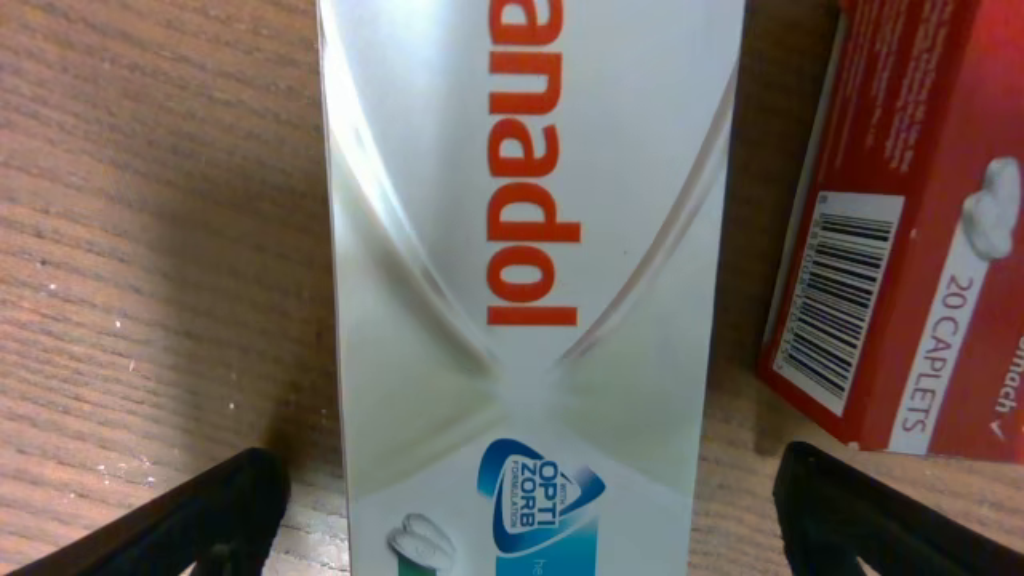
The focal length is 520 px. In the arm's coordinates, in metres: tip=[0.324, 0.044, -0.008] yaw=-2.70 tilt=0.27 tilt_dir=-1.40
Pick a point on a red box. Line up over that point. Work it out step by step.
Red box: at (893, 351)
Spot straight below the gripper: (510, 473)
Gap right in the image ≈ 0.048 m
Gap up in the image ≈ 0.031 m
Image right, in the arm's axes = (cos(yaw), sin(yaw)) = (cos(-2.70), sin(-2.70)) = (-0.904, -0.427)
Image up, in the arm's axes = (-sin(yaw), cos(yaw)) = (0.427, -0.904)
Move = gap right × image right + gap up × image up = 0.048 × (-0.904, -0.427) + 0.031 × (0.427, -0.904) = (-0.030, -0.049) m
Target = tip + move = (0.324, 0.044) + (-0.030, -0.049) = (0.294, -0.005) m
Length of the move = √((-0.030)² + (-0.049)²) = 0.057 m
Already lined up (within 0.02 m)? 0.057 ≥ 0.02, so no
